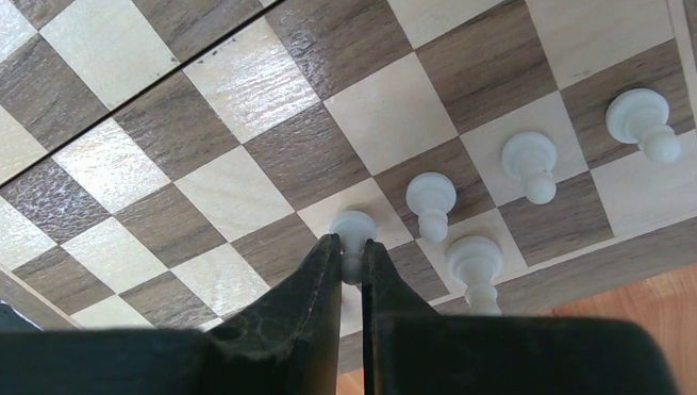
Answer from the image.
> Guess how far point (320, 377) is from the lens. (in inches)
3
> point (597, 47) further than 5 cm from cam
Yes
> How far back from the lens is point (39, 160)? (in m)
0.16
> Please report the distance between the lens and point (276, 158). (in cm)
15
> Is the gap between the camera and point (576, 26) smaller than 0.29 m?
Yes
